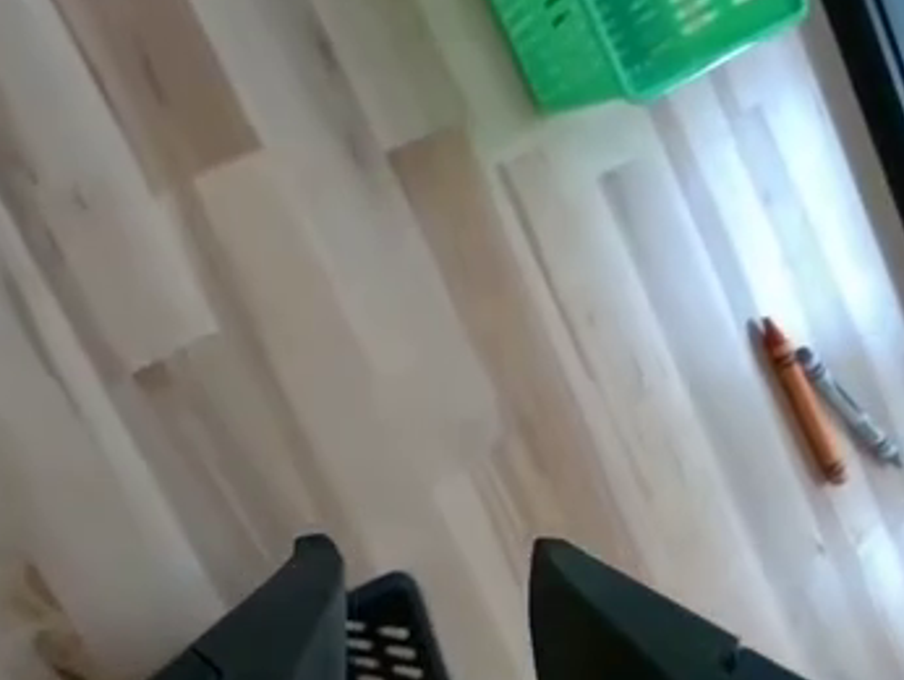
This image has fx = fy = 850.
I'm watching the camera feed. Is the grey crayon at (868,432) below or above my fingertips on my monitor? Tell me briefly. The grey crayon at (868,432) appears above the fingertips in the image.
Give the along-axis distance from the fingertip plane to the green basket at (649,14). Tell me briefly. 317 mm along the approach axis.
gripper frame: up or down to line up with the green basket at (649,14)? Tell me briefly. It's up in the gripper's frame.
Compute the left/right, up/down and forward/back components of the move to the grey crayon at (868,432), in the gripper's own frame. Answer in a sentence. Move the gripper 240 mm right, 97 mm down and 304 mm forward.
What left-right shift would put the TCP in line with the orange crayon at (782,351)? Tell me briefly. Roughly 184 mm right.
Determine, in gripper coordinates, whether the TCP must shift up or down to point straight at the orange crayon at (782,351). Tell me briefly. It's down in the gripper's frame.
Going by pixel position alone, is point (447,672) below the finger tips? Yes.
